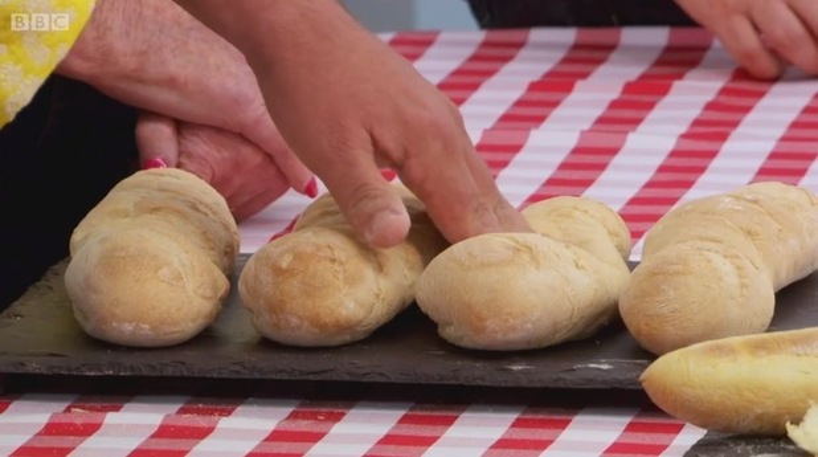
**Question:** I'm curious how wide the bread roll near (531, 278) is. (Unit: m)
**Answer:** 0.06 m

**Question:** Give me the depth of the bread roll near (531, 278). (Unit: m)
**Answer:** 1.24 m

